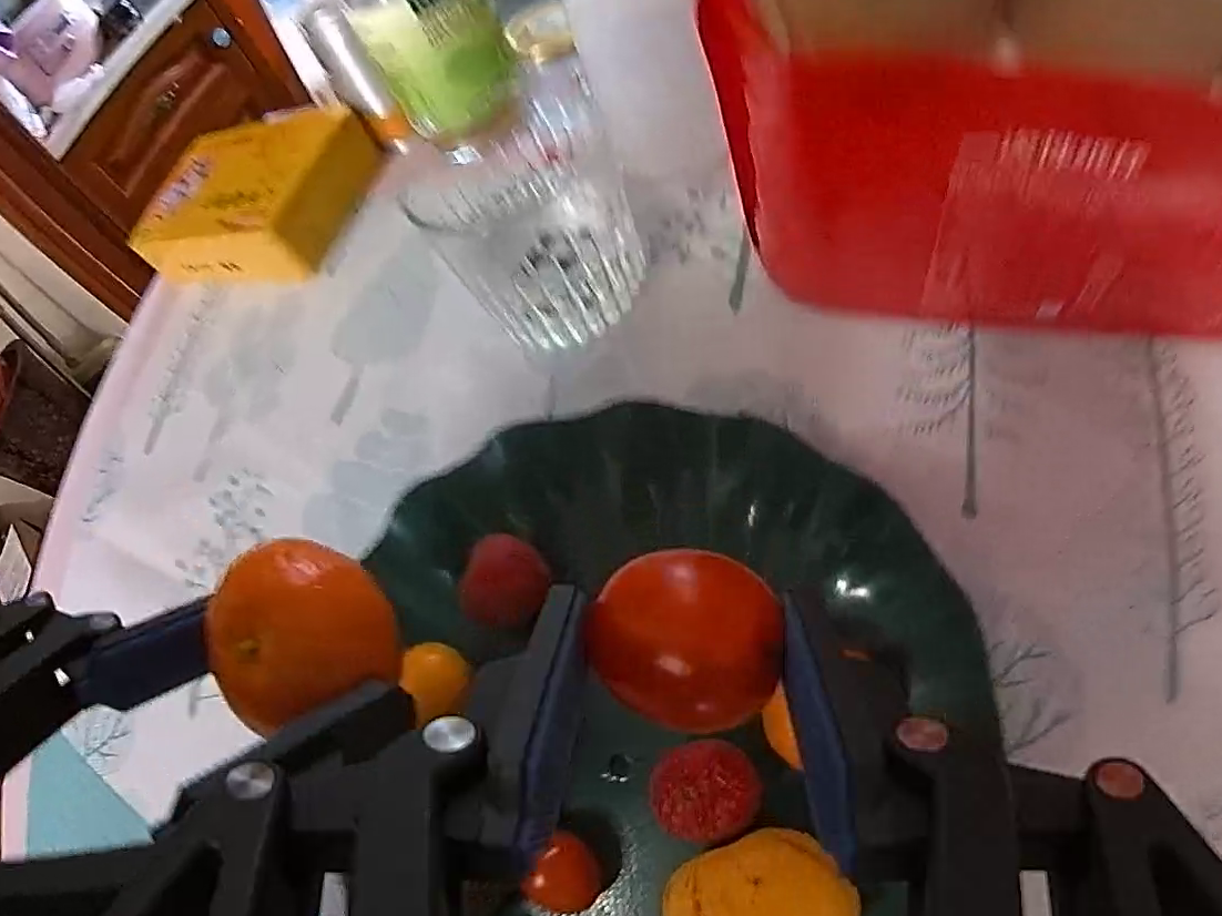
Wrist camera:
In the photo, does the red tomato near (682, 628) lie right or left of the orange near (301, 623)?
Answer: right
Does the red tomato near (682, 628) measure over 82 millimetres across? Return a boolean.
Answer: false
